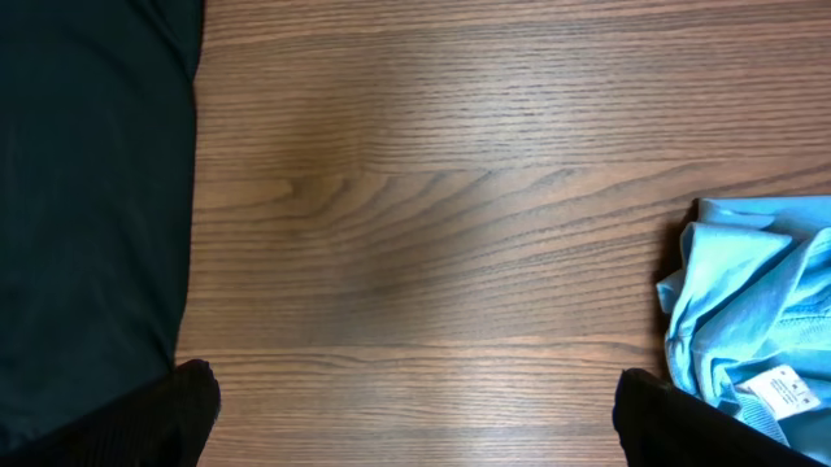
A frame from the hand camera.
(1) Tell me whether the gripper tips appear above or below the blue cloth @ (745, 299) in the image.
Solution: Below
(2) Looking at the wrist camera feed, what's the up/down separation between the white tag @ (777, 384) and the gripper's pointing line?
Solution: Down: 141 millimetres
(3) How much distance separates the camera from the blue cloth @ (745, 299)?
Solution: Approximately 259 millimetres
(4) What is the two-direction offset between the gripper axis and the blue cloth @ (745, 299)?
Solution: Right: 205 millimetres and down: 77 millimetres
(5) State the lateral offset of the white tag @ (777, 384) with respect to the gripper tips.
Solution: Right: 242 millimetres
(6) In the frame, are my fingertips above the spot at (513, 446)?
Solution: Yes
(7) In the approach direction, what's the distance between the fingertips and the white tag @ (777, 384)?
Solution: Approximately 137 millimetres
